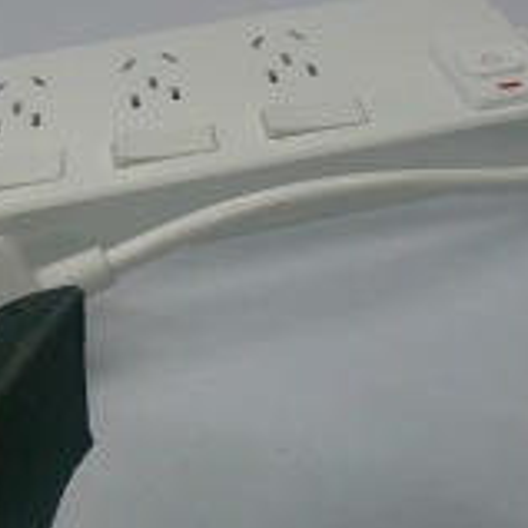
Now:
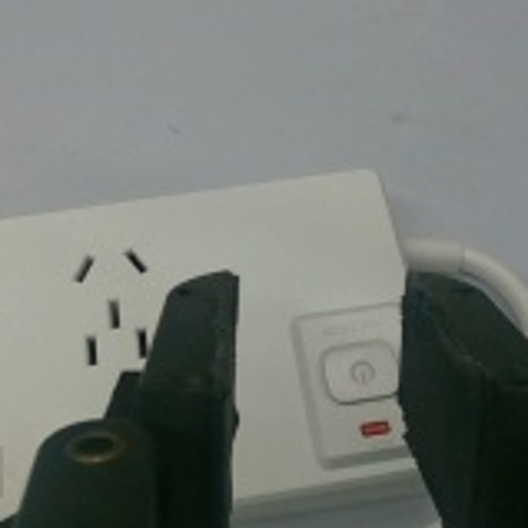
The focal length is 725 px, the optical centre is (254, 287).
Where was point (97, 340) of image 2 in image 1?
[276, 71]
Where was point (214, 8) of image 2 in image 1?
out of view
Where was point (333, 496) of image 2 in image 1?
[485, 140]
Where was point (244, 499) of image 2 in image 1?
[411, 133]
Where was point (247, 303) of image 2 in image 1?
[388, 44]
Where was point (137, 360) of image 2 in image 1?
[310, 76]
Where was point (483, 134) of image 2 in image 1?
out of view
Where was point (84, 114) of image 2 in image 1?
[226, 16]
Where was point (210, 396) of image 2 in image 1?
on the gripper
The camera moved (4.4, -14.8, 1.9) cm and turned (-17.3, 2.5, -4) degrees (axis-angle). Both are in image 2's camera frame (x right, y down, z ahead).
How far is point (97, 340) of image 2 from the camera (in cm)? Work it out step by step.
In image 1: (276, 71)
Lens distortion: small
Without the rotation = (276, 71) rotated by (17.3, -2.5, 4) degrees = (271, -198)
Shift in y = -198 - 340 = -538 px
Pixels from centre = -198 - 287 = -485 px
Depth = (focal length * move down - pixels from centre * move ahead) / shift = (725 * (-14.8) - (-485) * 1.9) / (-538) = (-10730 - (-921.5)) / (-538) = -9808.5 / (-538) = 18.2 cm
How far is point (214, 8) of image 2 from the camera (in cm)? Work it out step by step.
In image 1: out of view, so can't triangulate
Depth by eye ≈ 26.7 cm
